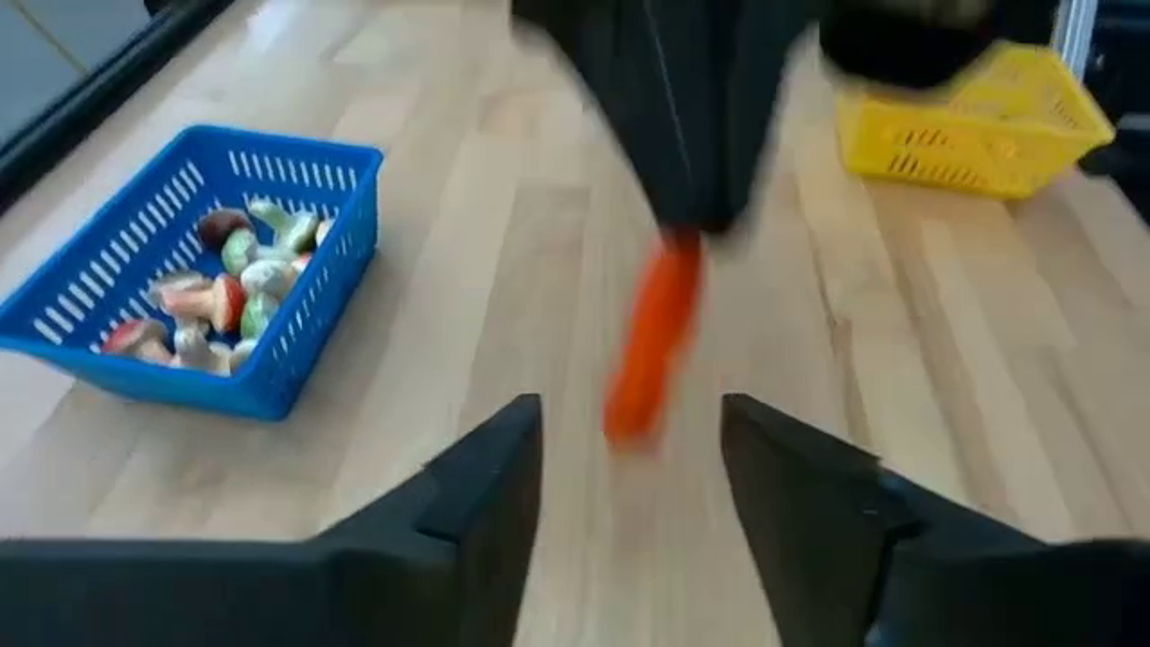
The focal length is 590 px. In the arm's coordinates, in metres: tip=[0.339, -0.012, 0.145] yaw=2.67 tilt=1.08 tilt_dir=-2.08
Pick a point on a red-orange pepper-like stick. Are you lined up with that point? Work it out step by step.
Red-orange pepper-like stick: at (669, 290)
Where the gripper would land if lowered straight down: (585, 642)
Error right in the image: about 0.006 m
Error up in the image: about 0.020 m
Image right, in the arm's axes = (cos(yaw), sin(yaw)) = (cos(2.67), sin(2.67)) = (-0.891, 0.454)
Image up, in the arm's axes = (-sin(yaw), cos(yaw)) = (-0.454, -0.891)
Move = error right * image right + error up * image up = 0.006 * (-0.891, 0.454) + 0.020 * (-0.454, -0.891) = (-0.014, -0.015) m
Goal = tip + move = (0.339, -0.012) + (-0.014, -0.015) = (0.325, -0.027) m
Length of the move = sqrt((-0.014)^2 + (-0.015)^2) = 0.021 m
Lined up (within 0.02 m)? 0.021 >= 0.02, so no
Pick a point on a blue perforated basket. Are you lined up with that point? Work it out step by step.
Blue perforated basket: at (221, 168)
Where the gripper would land if lowered straight down: (585, 642)
Error right in the image: about -0.206 m
Error up in the image: about 0.226 m
Image right, in the arm's axes = (cos(yaw), sin(yaw)) = (cos(2.67), sin(2.67)) = (-0.891, 0.454)
Image up, in the arm's axes = (-sin(yaw), cos(yaw)) = (-0.454, -0.891)
Move = error right * image right + error up * image up = -0.206 * (-0.891, 0.454) + 0.226 * (-0.454, -0.891) = (0.081, -0.295) m
Goal = tip + move = (0.339, -0.012) + (0.081, -0.295) = (0.420, -0.307) m
Length of the move = sqrt(0.081^2 + (-0.295)^2) = 0.306 m
Lined up (within 0.02 m)? 0.306 >= 0.02, so no
